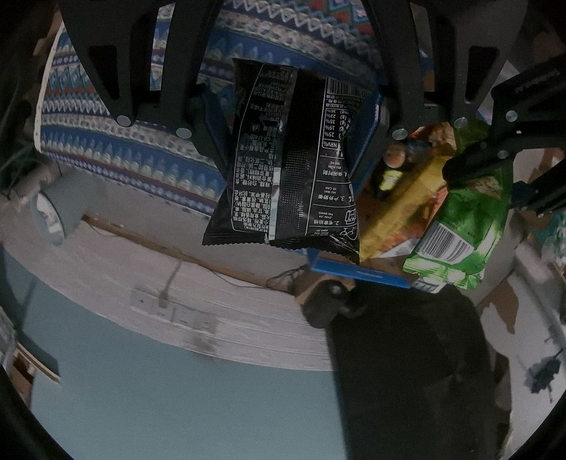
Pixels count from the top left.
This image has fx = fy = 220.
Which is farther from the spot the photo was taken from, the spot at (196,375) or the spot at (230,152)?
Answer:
the spot at (196,375)
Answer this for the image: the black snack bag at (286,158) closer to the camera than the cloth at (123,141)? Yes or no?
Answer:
yes
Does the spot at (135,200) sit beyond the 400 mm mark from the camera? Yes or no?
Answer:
yes
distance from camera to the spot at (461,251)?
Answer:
around 104 mm
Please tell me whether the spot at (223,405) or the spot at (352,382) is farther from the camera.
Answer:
the spot at (352,382)
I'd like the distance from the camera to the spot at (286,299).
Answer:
around 987 mm
